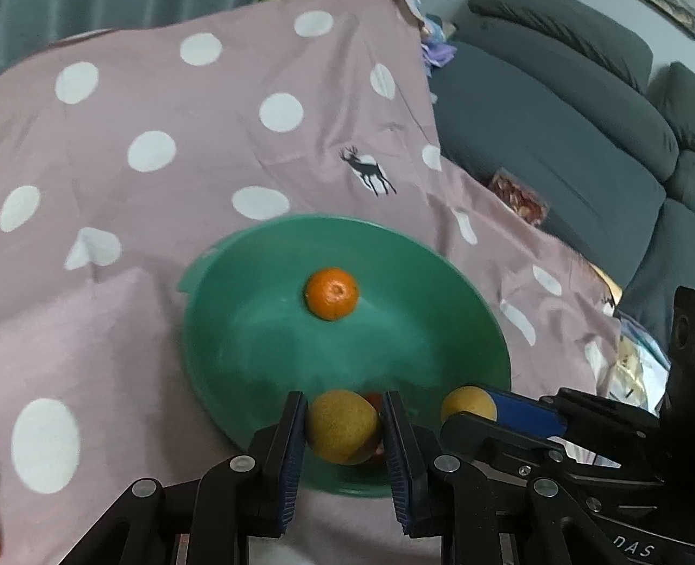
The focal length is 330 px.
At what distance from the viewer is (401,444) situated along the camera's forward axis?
3.34 inches

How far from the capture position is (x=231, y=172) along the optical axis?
1.325 feet

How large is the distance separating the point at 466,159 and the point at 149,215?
56.3 cm

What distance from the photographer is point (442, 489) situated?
6.9cm

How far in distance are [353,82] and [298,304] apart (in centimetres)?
40.3

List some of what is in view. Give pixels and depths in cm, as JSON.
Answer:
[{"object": "green bowl", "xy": [251, 335], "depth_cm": 24.5}, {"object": "brown-yellow round fruit", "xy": [342, 427], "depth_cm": 10.2}, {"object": "orange", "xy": [332, 293], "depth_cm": 26.5}, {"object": "grey sofa", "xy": [591, 124], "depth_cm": 57.5}]

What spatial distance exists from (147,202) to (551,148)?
73.1cm

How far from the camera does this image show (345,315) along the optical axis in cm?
27.8

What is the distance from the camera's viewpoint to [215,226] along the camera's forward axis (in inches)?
12.95

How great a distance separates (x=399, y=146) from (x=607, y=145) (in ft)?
1.738

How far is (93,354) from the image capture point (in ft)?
0.625

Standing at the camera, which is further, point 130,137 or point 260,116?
point 260,116

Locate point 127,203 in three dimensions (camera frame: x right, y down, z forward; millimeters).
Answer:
(-253, -98, 318)

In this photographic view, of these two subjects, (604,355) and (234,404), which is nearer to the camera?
(234,404)

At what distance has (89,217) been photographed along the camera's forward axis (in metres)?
0.287

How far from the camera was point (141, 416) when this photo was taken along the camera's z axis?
169 millimetres

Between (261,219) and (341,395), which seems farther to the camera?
(261,219)

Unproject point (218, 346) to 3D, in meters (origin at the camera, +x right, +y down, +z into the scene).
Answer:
(-0.089, 0.043, 0.214)
